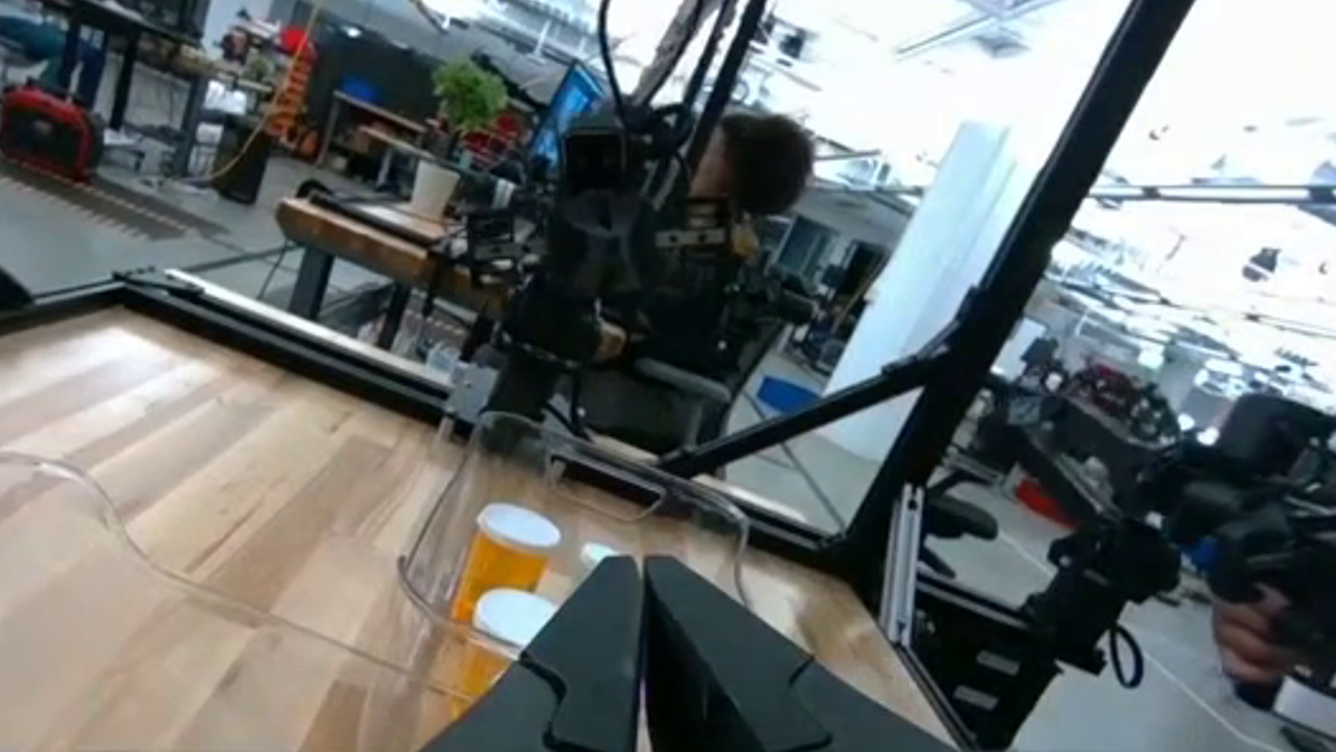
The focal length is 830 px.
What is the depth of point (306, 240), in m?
1.715
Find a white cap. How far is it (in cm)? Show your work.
Location: (516, 527)
Edges: (484, 511), (555, 546)
Span in pixels = sqrt((555 - 484)^2 + (546 - 511)^2) = 79 px
Real span ≈ 4.4 cm
Depth = focal length * real span / span in pixels = 830 * 4.4 / 79 = 46.2 cm
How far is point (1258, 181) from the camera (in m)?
4.105
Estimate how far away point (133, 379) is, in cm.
59.5
